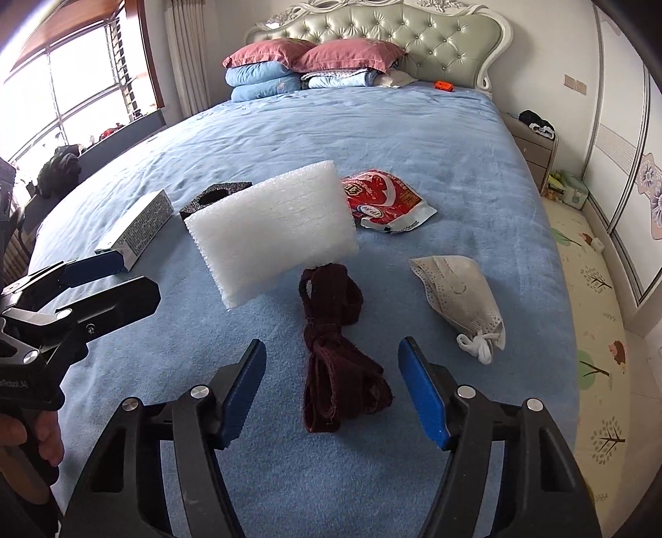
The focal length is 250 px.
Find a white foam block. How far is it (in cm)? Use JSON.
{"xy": [273, 228], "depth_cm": 12.2}
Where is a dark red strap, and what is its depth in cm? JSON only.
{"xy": [331, 315], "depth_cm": 14.1}
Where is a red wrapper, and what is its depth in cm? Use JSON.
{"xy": [385, 199], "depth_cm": 22.8}
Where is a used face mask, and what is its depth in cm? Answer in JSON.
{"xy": [459, 290], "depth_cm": 13.4}
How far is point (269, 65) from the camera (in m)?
1.159
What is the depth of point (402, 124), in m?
0.460
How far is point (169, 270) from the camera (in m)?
0.206
